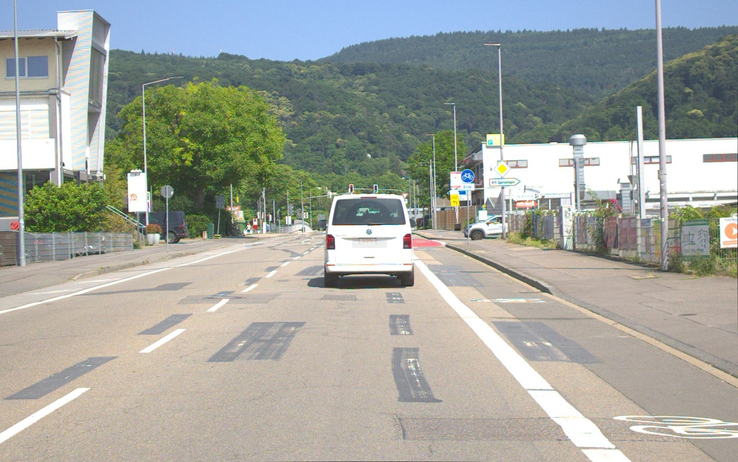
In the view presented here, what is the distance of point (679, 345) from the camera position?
15441 millimetres

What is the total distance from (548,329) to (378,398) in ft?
22.5

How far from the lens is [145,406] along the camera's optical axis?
10535 mm

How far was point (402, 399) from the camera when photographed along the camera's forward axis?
1085 centimetres

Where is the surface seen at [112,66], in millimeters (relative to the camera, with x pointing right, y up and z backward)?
(-14664, 9181, -76165)

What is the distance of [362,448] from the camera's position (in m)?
8.65

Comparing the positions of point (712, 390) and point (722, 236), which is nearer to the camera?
point (712, 390)

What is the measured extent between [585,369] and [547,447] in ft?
14.8

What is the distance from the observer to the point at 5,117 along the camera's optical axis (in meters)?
69.8

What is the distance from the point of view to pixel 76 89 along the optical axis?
71150mm

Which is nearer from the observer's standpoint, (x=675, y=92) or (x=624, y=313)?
(x=624, y=313)

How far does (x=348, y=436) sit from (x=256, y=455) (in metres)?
0.94

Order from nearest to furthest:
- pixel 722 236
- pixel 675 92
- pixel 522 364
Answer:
pixel 522 364, pixel 722 236, pixel 675 92

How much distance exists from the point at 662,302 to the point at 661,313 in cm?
225

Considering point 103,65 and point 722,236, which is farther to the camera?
point 103,65

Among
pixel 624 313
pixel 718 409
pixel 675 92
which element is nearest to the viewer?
pixel 718 409

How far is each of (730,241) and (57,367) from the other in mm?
17403

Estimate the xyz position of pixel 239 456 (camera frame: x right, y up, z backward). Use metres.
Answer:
(-0.81, -1.44, -8.34)

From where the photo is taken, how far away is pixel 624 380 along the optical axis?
12.3 meters

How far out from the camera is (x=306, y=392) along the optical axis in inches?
448

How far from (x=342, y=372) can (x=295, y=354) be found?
5.48ft

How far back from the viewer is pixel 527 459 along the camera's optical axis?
826 cm

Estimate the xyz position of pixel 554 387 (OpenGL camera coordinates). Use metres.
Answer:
(1.68, -1.42, -11.75)
